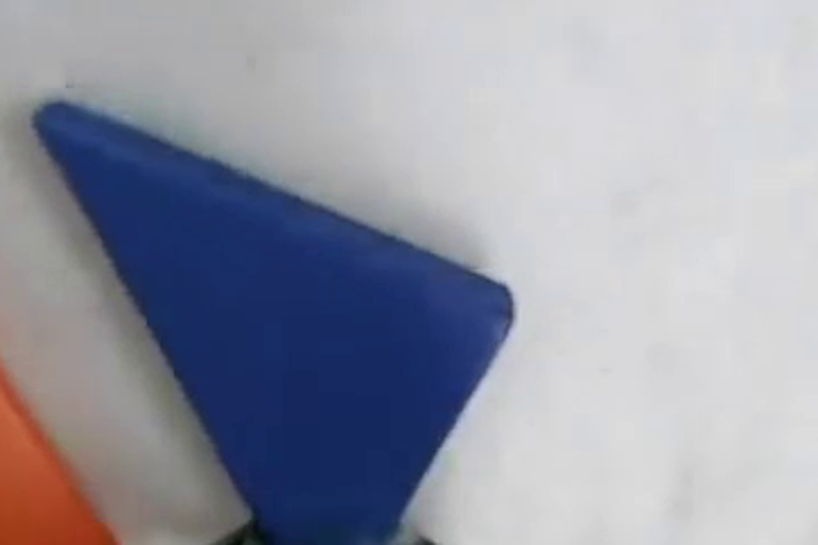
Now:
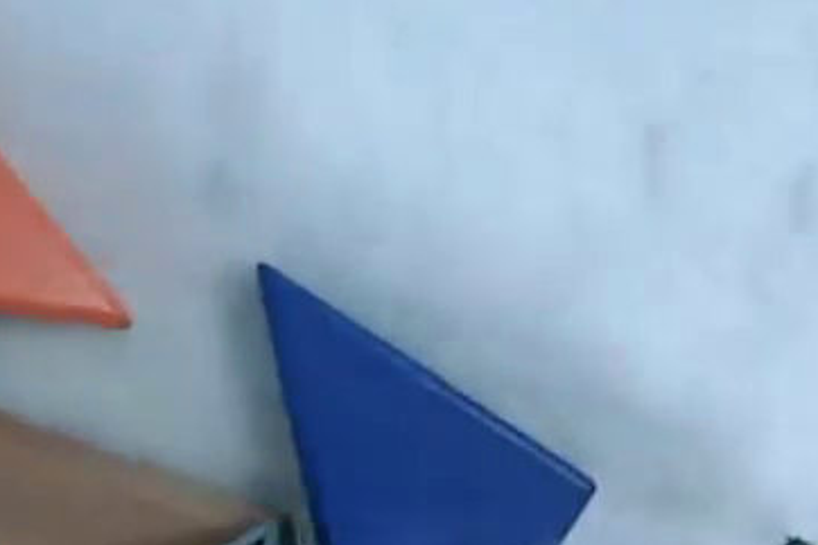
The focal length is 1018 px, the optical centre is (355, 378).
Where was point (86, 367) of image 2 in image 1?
out of view
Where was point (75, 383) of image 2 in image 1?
out of view
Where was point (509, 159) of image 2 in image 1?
[541, 474]
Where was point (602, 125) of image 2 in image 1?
[641, 460]
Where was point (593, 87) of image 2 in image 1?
[640, 426]
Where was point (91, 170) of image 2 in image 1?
[116, 419]
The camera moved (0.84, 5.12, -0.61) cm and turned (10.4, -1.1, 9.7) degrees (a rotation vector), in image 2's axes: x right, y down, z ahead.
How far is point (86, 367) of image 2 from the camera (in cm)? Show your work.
Match in image 1: out of view, so can't triangulate
Depth by eye: about 12.0 cm
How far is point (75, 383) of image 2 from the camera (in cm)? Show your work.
Match in image 1: out of view, so can't triangulate
Depth by eye: about 12.1 cm
